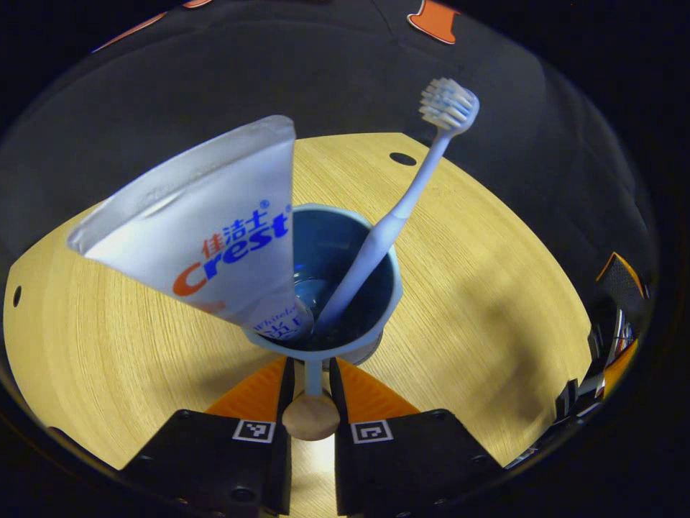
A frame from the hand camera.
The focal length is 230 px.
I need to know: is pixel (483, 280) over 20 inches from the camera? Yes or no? No
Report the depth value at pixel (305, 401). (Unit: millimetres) 80 millimetres
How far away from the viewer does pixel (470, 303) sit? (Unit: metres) 0.272 metres
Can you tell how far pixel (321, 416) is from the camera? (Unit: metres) 0.070 metres
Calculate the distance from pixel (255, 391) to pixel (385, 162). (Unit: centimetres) 46.4 centimetres
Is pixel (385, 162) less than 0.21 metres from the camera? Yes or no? No
